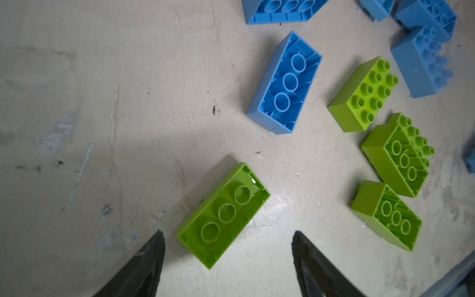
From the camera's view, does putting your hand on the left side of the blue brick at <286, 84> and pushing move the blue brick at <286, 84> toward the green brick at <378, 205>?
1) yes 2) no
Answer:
1
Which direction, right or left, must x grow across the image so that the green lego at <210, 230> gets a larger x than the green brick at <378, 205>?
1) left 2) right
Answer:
1
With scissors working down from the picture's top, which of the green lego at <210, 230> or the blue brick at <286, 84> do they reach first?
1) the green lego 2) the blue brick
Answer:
2
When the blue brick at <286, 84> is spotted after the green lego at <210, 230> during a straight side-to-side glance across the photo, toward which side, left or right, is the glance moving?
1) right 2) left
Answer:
1
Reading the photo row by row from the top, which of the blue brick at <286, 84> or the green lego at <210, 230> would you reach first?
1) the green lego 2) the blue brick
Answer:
2
